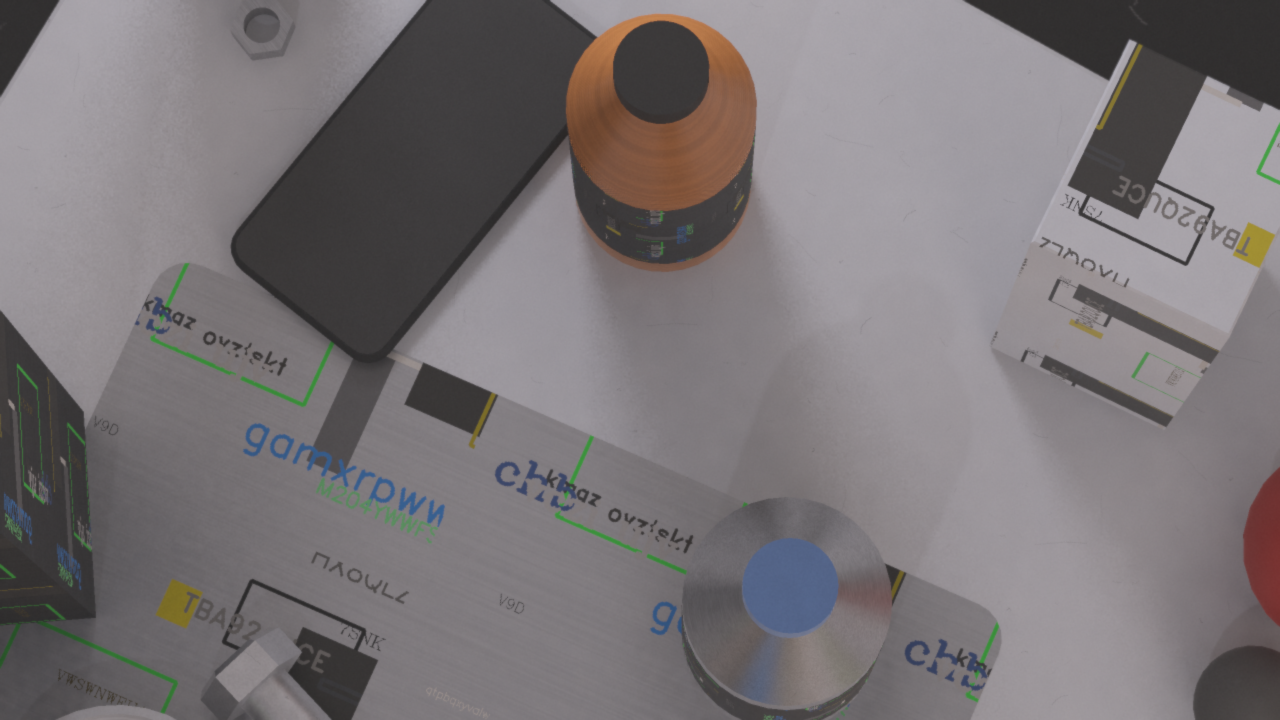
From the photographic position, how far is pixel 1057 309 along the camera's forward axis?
1444mm

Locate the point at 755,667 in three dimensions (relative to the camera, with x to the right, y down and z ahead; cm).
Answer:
(3.7, 9.8, 142.8)

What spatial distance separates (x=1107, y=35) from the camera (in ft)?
7.569

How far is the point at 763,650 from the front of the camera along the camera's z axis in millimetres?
1422

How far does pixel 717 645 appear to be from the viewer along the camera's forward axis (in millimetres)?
1432

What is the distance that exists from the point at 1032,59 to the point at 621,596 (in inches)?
9.35

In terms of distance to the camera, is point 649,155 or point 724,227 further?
point 724,227

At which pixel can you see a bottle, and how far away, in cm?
[784, 611], 140.0 cm

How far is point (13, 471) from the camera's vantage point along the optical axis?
135.8 cm

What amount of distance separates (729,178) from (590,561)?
0.537 ft

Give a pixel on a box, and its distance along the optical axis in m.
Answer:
[1149, 239], 1.370 m

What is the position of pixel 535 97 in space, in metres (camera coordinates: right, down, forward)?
(-0.036, -0.091, 1.560)

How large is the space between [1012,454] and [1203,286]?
19.2 centimetres

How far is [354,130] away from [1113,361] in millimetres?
279

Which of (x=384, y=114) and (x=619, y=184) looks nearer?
(x=619, y=184)

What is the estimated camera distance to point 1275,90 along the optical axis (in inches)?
90.61

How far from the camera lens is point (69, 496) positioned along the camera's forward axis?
4.892ft

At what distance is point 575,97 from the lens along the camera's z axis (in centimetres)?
143.7
